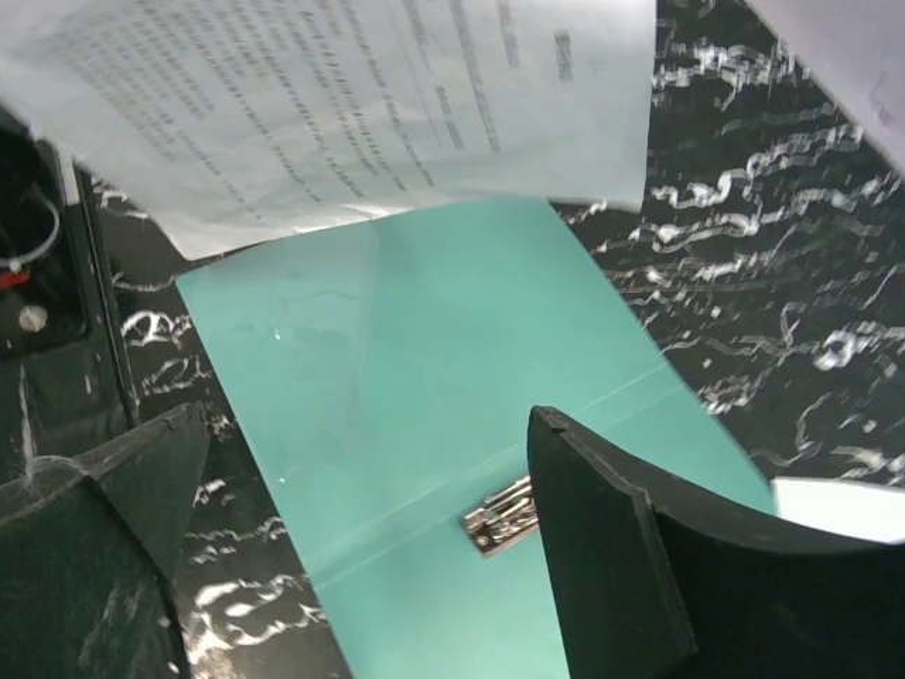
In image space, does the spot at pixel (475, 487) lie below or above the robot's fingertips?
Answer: below
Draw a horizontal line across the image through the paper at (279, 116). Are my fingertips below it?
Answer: yes
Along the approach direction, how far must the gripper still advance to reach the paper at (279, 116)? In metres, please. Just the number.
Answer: 0.164
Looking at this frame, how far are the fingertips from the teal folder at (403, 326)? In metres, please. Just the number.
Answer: 0.320
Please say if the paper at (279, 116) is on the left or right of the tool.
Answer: left
